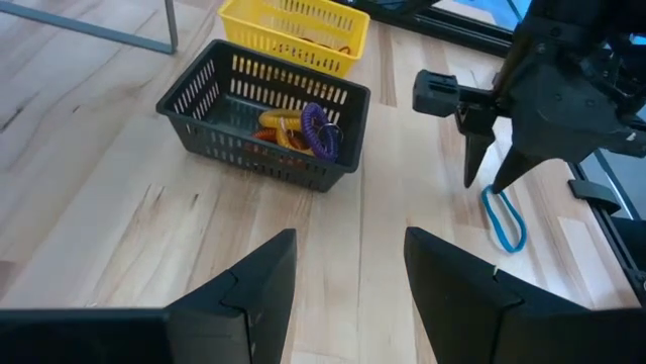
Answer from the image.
Question: fingertips to the black bin at pixel (x=264, y=114), forward component along the tool axis only?
[A] 99 mm
[B] 213 mm
[C] 457 mm
[D] 46 mm
Answer: [B]

Question: Lateral offset, tool tip to the black bin at pixel (x=264, y=114)?
[A] right by 67 mm
[B] left by 67 mm
Answer: [B]

